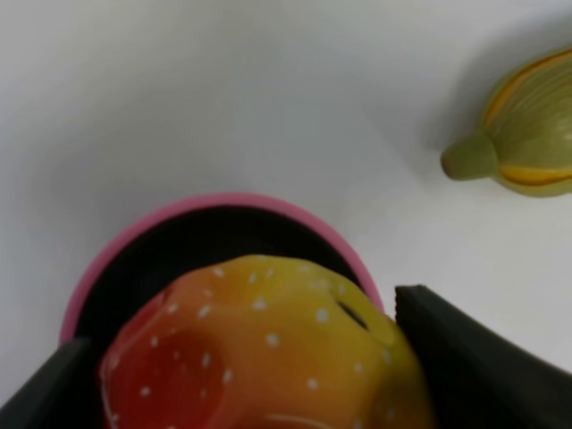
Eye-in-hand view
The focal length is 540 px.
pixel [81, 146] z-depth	19 centimetres
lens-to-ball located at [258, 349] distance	9 centimetres
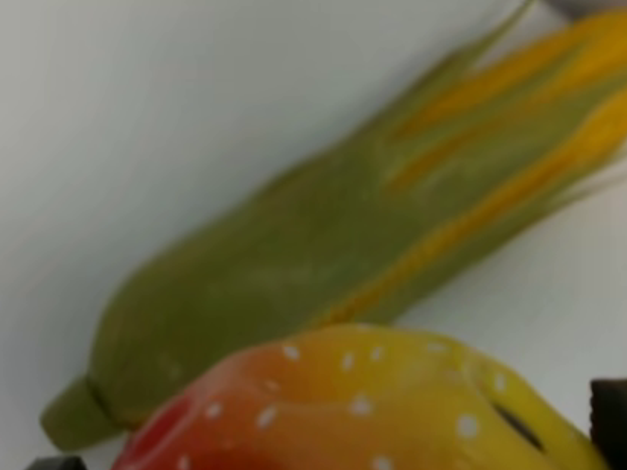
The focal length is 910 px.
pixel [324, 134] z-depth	27 centimetres
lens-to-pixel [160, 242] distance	25 centimetres
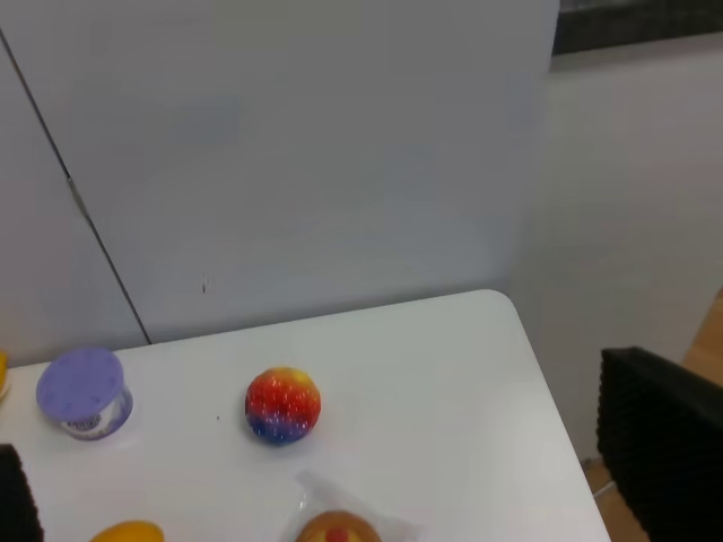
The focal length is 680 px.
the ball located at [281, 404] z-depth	59 centimetres
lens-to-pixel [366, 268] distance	68 centimetres
